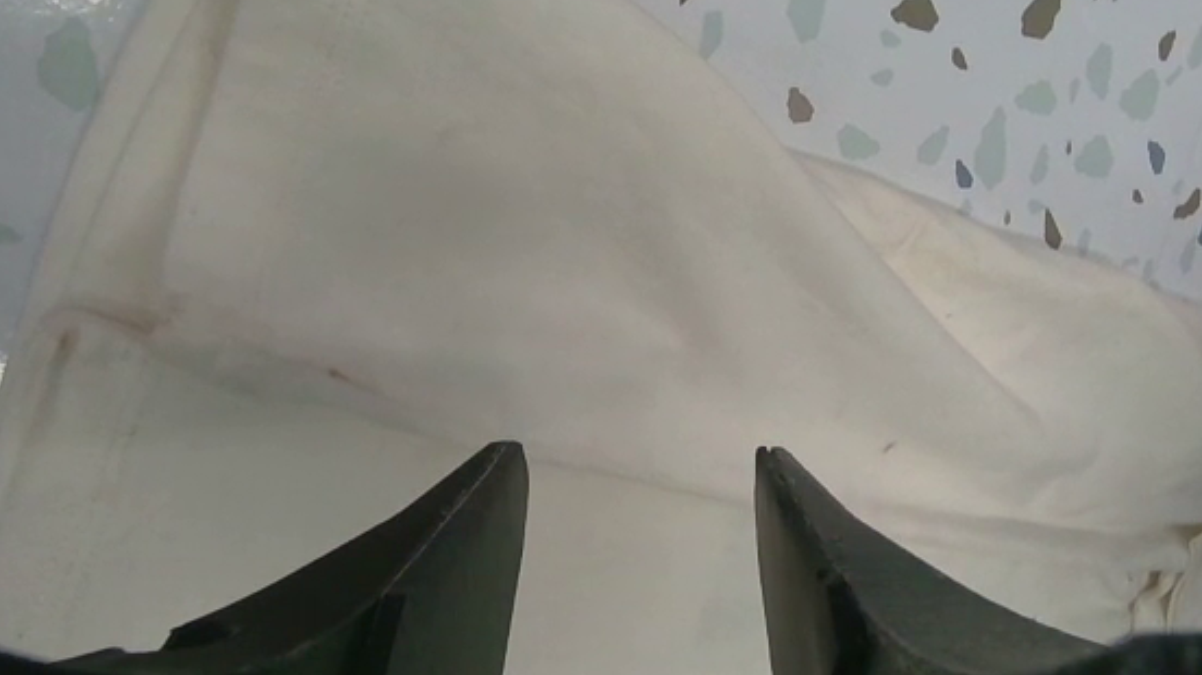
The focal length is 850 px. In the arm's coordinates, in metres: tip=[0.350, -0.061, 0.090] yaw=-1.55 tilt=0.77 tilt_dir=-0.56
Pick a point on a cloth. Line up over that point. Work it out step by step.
Cloth: pixel (406, 205)
Going straight down, the gripper lands at: (498, 352)
Gap right in the image ~ -0.021 m
Gap up in the image ~ 0.038 m
Image right, in the arm's axes = (cos(yaw), sin(yaw)) = (cos(-1.55), sin(-1.55)) = (0.021, -1.000)
Image up, in the arm's axes = (-sin(yaw), cos(yaw)) = (1.000, 0.021)
Move = gap right * image right + gap up * image up = -0.021 * (0.021, -1.000) + 0.038 * (1.000, 0.021) = (0.038, 0.022) m
Goal = tip + move = (0.350, -0.061) + (0.038, 0.022) = (0.388, -0.039) m
Distance to move = sqrt(0.038**2 + 0.022**2) = 0.044 m
Already lined up (within 0.02 m)? 0.044 >= 0.02, so no
